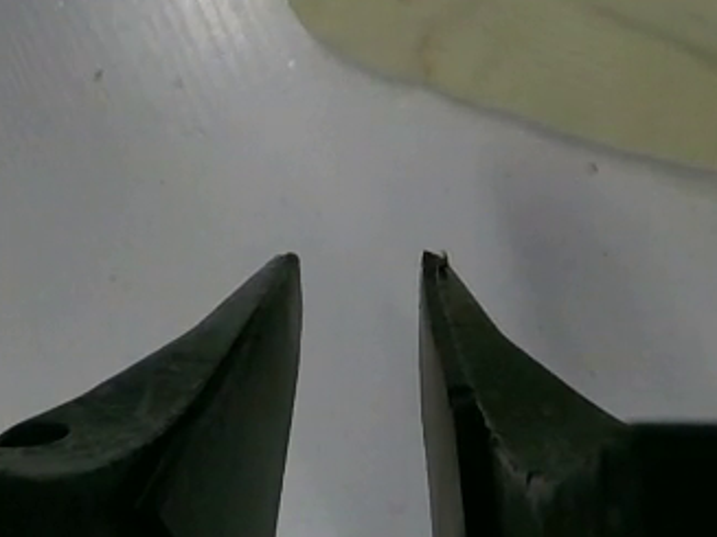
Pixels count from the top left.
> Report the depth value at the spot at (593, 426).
The camera is 8.0 centimeters from the spot at (593, 426).
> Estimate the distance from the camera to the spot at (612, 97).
Estimated at 21.1 centimeters.
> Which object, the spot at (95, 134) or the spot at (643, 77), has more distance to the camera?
Farther: the spot at (95, 134)
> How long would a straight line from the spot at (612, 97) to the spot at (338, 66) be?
About 7.4 centimeters.
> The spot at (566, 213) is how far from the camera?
About 23.7 centimeters from the camera.
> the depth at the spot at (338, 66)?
I'd say 23.3 centimeters.
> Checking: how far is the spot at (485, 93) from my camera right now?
Roughly 22.0 centimeters.
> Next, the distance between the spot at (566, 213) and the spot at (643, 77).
Somewhere around 4.5 centimeters.
